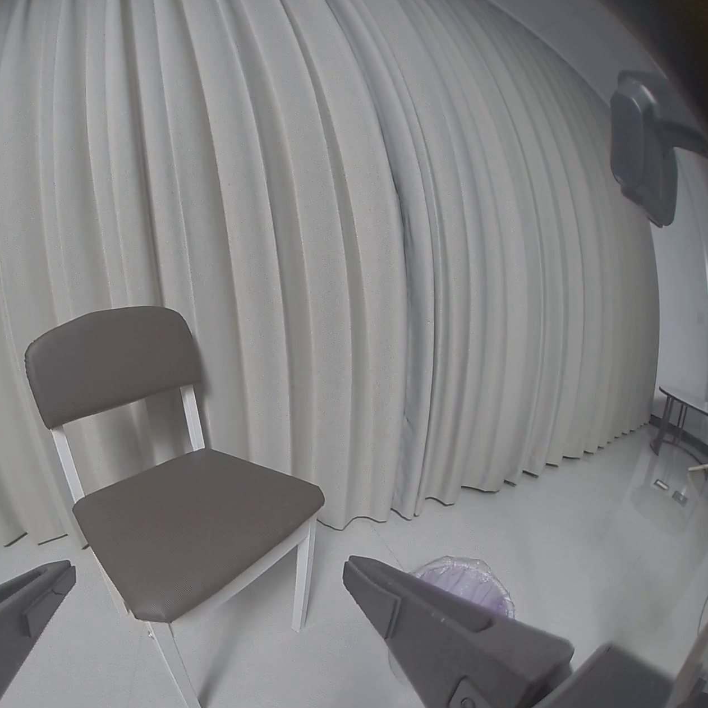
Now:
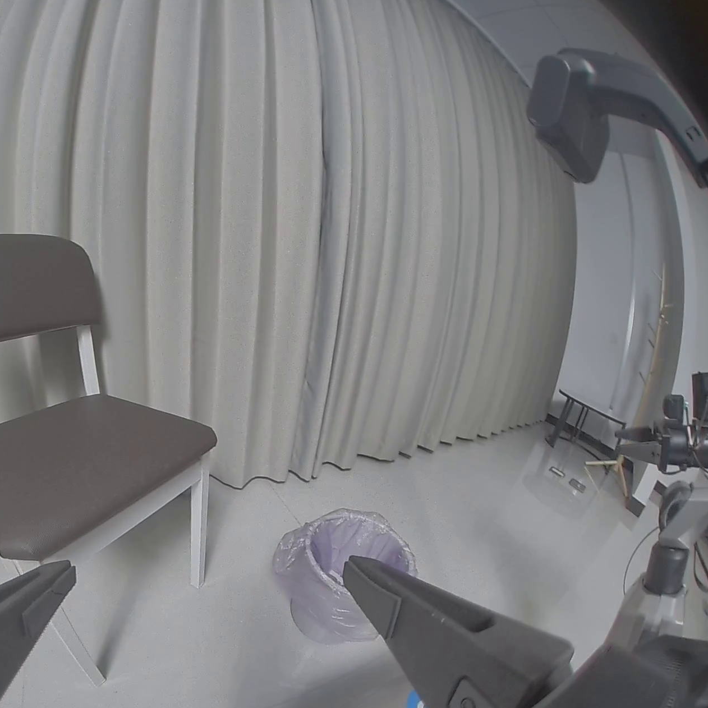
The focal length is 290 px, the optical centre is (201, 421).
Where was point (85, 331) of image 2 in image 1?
[188, 390]
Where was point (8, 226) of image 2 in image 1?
[104, 290]
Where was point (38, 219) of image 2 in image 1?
[131, 280]
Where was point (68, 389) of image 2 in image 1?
[174, 441]
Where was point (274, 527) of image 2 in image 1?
hidden
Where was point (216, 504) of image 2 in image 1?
[318, 548]
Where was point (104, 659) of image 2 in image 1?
[204, 696]
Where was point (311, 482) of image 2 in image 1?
[413, 521]
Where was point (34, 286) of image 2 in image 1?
[140, 356]
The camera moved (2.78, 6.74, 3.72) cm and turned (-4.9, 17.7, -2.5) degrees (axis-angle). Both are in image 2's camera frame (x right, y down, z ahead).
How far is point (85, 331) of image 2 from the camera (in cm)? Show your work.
In image 1: (188, 390)
Lens distortion: too large to triangulate
Depth ≈ 65.5 cm
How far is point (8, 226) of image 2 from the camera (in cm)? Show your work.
In image 1: (104, 290)
Lens distortion: too large to triangulate
Depth ≈ 58.7 cm
